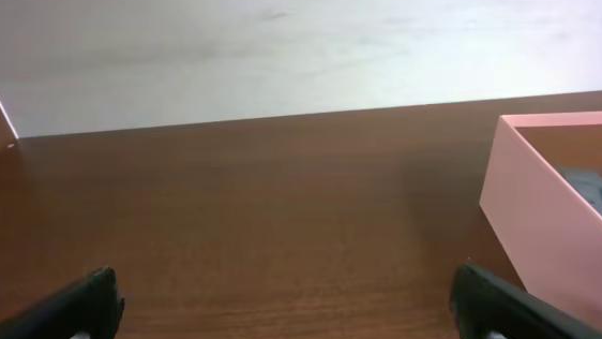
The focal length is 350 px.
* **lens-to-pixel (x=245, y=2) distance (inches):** 20.9
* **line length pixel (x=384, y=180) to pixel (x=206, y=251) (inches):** 8.7
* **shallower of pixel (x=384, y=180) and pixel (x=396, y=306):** pixel (x=396, y=306)
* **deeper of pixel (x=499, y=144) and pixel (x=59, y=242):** pixel (x=59, y=242)
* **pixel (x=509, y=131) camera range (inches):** 12.1
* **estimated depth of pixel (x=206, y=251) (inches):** 13.7
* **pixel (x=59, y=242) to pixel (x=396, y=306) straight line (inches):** 14.1
